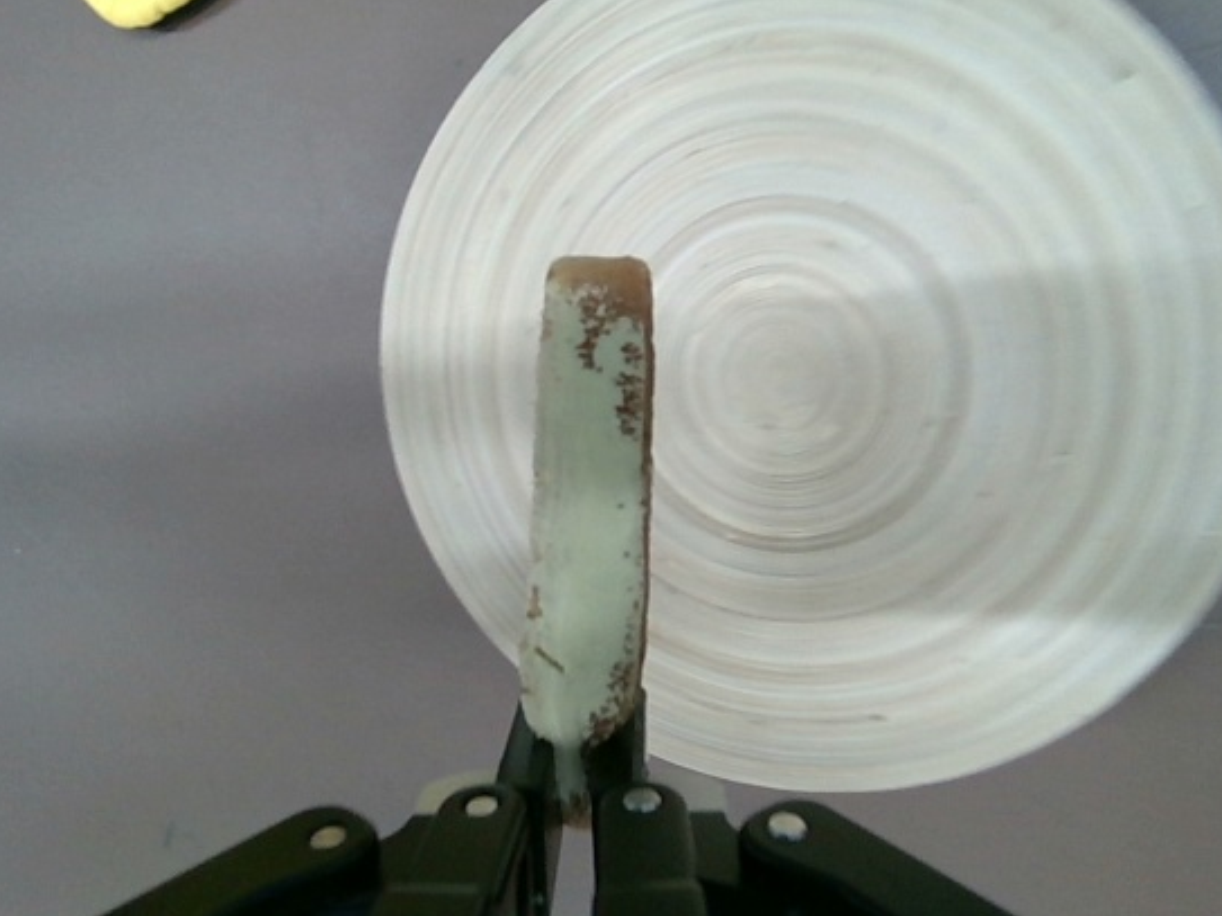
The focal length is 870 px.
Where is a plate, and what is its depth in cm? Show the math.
Pixel: (995, 325)
Edge pixels: (460, 99), (1220, 591)
Size in pixels = √((1220 − 460)² + (591 − 99)²) = 905 px
Real size ≈ 29.6 cm
Depth = focal length × real size / size in pixels = 870 × 29.6 / 905 = 28.5 cm
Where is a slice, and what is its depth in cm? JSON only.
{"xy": [590, 550], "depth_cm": 12.4}
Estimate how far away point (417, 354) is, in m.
0.335
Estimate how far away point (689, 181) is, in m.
0.314
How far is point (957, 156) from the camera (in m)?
0.283
